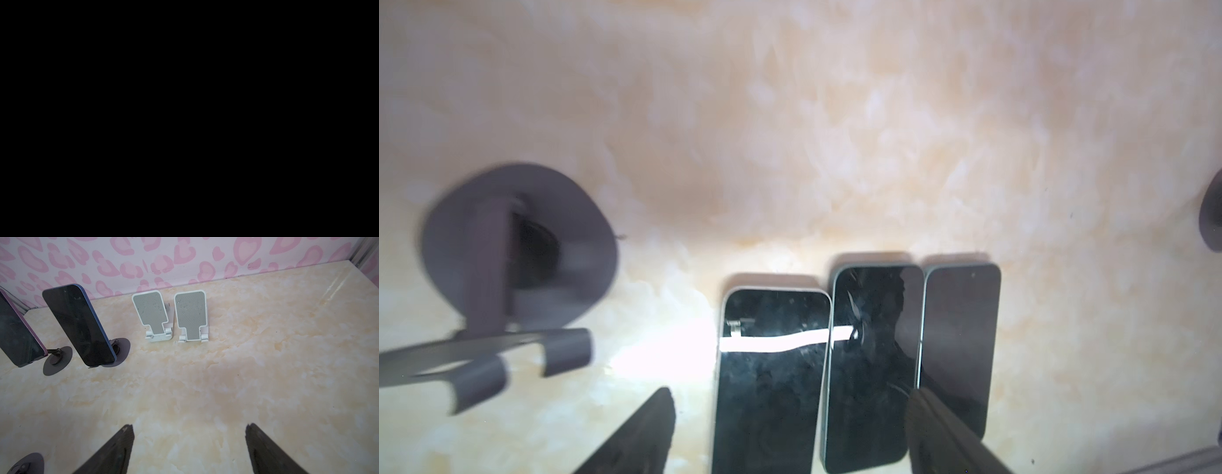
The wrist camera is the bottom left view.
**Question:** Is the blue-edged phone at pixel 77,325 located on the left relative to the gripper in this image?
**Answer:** yes

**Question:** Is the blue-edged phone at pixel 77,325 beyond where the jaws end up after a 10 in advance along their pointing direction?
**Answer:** no

